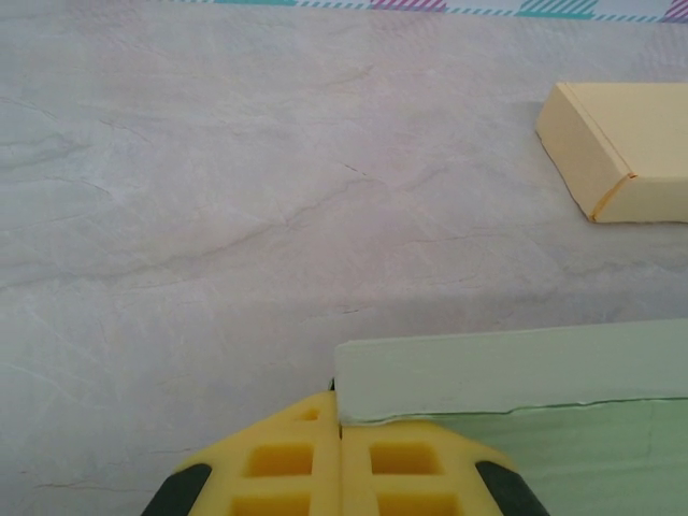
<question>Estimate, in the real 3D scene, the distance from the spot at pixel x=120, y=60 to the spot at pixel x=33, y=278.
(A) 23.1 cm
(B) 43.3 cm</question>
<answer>(A)</answer>
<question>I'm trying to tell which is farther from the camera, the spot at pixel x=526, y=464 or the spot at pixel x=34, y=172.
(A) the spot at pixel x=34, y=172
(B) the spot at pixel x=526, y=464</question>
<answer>(A)</answer>
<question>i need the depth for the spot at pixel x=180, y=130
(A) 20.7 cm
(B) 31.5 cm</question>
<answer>(B)</answer>
